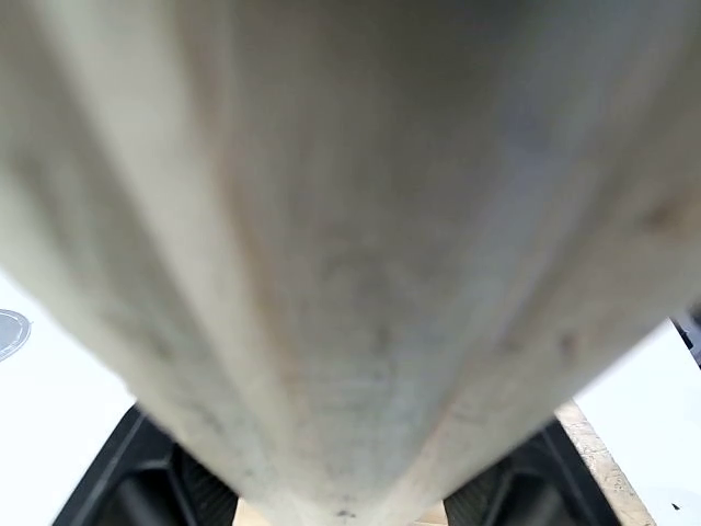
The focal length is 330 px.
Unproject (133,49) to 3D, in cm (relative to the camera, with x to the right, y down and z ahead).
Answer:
(-4.3, -4.7, 6.5)

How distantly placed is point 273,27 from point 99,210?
5.0 cm

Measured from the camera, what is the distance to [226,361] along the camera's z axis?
0.06 meters

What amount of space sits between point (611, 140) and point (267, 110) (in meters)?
0.07

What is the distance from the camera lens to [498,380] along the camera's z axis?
6.1cm

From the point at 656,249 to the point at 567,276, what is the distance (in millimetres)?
22

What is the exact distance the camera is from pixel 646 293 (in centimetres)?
7.0

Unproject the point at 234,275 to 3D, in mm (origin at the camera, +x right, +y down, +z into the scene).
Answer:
(-22, -2, 62)

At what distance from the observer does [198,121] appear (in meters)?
0.06

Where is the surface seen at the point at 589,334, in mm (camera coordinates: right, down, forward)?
(48, 10, 67)

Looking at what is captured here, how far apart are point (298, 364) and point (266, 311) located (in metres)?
0.01

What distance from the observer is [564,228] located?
6.4cm

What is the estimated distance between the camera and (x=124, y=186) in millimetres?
66

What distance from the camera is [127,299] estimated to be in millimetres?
68

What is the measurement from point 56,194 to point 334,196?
0.07 meters

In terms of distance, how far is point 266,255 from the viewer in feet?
0.20

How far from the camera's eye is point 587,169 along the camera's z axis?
0.212 ft
